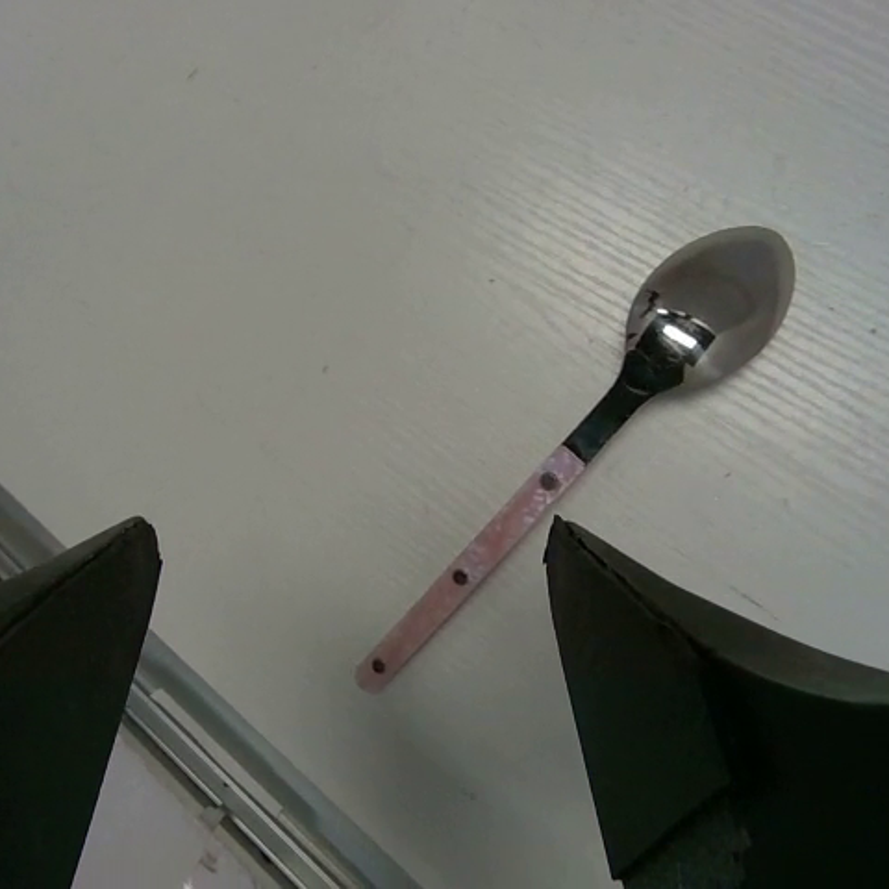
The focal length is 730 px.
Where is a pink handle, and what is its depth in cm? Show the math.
Pixel: (560, 467)
Opposite edges: (362, 688), (573, 456)
Apparent size = √((573 − 362)² + (688 − 456)²) = 314 px
Physical size ≈ 11.7 cm
Distance = focal length × physical size ÷ apparent size = 730 × 11.7 ÷ 314 = 27.2 cm
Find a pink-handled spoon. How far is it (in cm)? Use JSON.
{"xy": [712, 304], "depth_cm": 23.3}
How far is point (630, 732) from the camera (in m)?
0.101
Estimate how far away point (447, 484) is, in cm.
26.7
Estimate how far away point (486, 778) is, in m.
0.260
